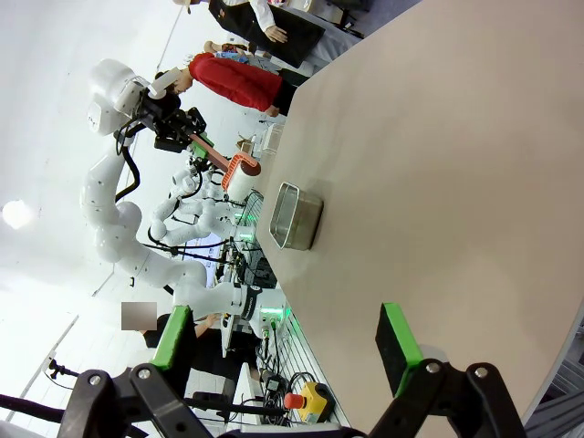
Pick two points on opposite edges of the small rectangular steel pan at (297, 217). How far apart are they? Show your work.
True size ~ 11.3 cm
Edge pixels: (288, 248), (303, 191)
Size in the image = sqrt((303 - 288)**2 + (248 - 191)**2) = 59 px
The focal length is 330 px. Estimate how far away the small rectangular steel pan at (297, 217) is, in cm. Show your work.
Depth = focal length * true size / size in the image = 330 * 11.3 / 59 = 63.2 cm
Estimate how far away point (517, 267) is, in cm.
21.2
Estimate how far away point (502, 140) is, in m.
0.250
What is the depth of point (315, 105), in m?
0.880
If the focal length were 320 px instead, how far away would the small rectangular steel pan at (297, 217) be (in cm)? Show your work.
Depth = focal length * true size / size in the image = 320 * 11.3 / 59 = 61.3 cm
